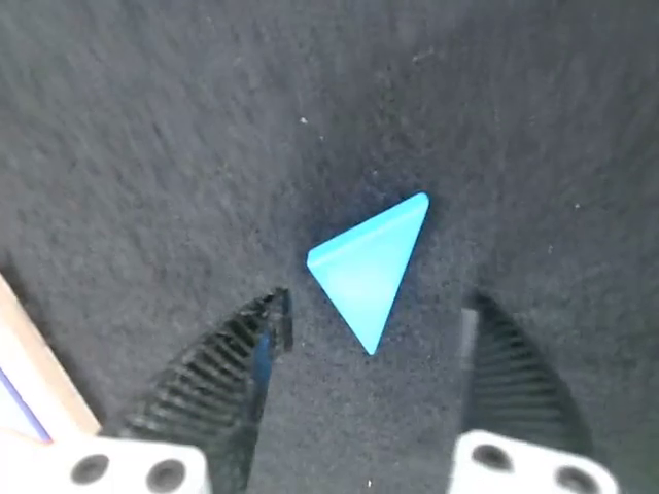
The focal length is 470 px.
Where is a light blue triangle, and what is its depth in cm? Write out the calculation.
Location: (368, 267)
Opposite edges: (319, 245), (402, 275)
Span in the image = sqrt((402 - 319)**2 + (275 - 245)**2) = 88 px
Real span ~ 2.3 cm
Depth = focal length * real span / span in the image = 470 * 2.3 / 88 = 12.3 cm
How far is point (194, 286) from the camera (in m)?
0.131
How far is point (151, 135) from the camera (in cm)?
11.4
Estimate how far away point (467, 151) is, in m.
0.112
